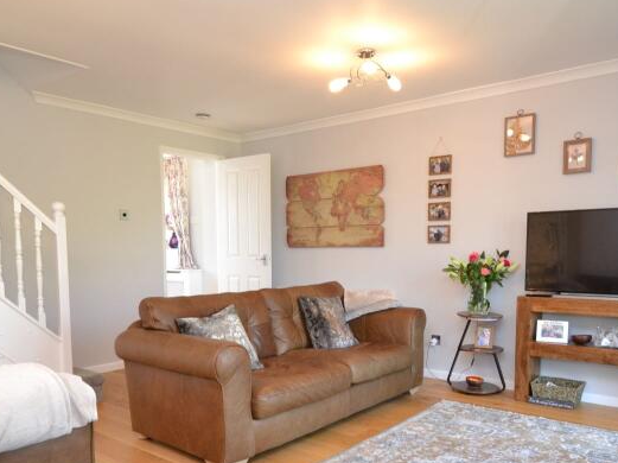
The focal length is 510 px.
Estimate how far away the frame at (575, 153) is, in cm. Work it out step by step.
Edge pixels: (577, 136), (577, 174)
Real size ≈ 26.3 cm
Size in pixels = 174 - 136 = 38 px
Distance from the camera = focal length · real size / size in pixels = 510 · 26.3 / 38 = 353.0 cm
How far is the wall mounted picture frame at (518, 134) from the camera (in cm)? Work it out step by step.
Edge pixels: (520, 111), (520, 156)
Real size ≈ 32.5 cm
Size in pixels = 156 - 111 = 45 px
Distance from the camera = focal length · real size / size in pixels = 510 · 32.5 / 45 = 368.3 cm
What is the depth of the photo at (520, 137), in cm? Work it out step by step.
Edge pixels: (520, 111), (520, 156)
Real size ≈ 32.5 cm
Size in pixels = 156 - 111 = 45 px
Distance from the camera = focal length · real size / size in pixels = 510 · 32.5 / 45 = 368.3 cm
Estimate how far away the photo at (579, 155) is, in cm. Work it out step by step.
Edge pixels: (577, 136), (577, 174)
Real size ≈ 26.3 cm
Size in pixels = 174 - 136 = 38 px
Distance from the camera = focal length · real size / size in pixels = 510 · 26.3 / 38 = 353.0 cm
